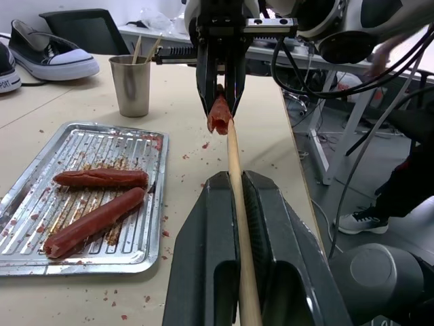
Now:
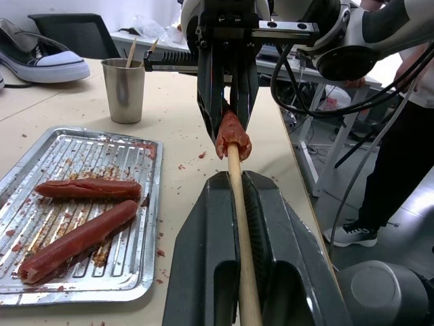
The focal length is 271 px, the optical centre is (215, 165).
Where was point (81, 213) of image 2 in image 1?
[94, 200]
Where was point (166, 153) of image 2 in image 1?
[171, 144]
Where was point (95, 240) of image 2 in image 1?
[107, 223]
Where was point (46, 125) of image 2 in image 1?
[60, 120]
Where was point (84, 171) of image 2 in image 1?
[96, 162]
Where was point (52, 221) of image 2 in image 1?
[70, 206]
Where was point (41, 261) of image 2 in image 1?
[62, 239]
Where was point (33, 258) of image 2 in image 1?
[55, 237]
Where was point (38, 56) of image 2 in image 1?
[51, 54]
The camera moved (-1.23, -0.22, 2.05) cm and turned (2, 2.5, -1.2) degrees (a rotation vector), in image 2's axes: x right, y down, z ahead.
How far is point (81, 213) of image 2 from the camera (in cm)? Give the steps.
Same point in image 1: (94, 200)
Lens distortion: small
Without the rotation = (94, 200) rotated by (-2, -2.5, 1.2) degrees = (78, 208)
Shift in y = 208 - 213 = -5 px, too small to triangulate
Estimated depth ≈ 23.8 cm
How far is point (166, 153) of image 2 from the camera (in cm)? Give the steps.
Same point in image 1: (171, 144)
Lens distortion: small
Without the rotation = (171, 144) rotated by (-2, -2.5, 1.2) degrees = (159, 152)
Shift in x = 159 - 166 = -7 px, too small to triangulate
Estimated depth ≈ 35.8 cm
